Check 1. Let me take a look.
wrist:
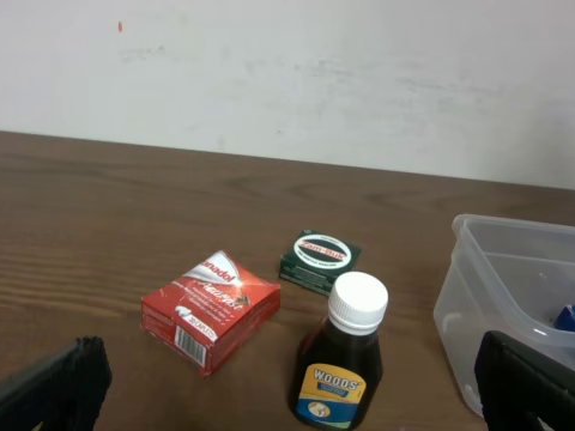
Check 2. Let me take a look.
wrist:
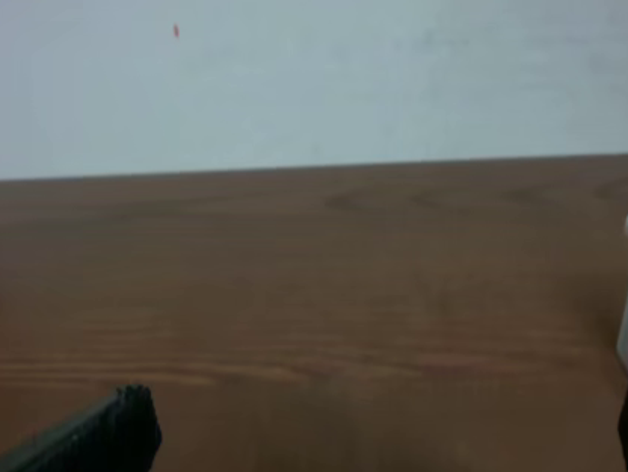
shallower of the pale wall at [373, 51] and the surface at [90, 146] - The pale wall at [373, 51].
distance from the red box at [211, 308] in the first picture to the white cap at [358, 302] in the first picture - 5 in.
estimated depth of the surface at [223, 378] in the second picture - 13 in.
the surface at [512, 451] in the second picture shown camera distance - 10 in.
